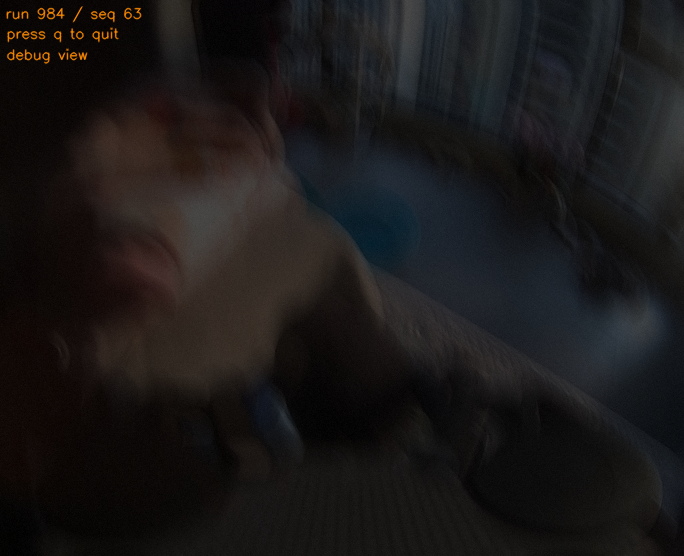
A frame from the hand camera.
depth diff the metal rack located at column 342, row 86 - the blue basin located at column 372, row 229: 0.35 metres
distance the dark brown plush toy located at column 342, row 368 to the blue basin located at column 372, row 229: 1.30 metres
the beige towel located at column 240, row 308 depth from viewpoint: 0.24 metres
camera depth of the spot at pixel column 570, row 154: 1.22 metres
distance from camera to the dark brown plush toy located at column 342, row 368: 0.12 metres
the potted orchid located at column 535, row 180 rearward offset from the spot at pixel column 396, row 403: 1.27 metres
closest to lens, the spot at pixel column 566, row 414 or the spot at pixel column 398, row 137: the spot at pixel column 566, row 414
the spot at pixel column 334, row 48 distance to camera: 1.89 metres
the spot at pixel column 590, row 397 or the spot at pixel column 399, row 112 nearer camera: the spot at pixel column 590, row 397
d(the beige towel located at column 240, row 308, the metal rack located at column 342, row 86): 1.97 metres
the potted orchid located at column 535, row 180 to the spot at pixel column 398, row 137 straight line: 1.04 metres
